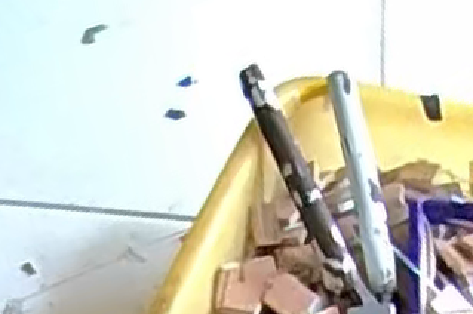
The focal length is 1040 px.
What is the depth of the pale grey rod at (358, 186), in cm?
61.2
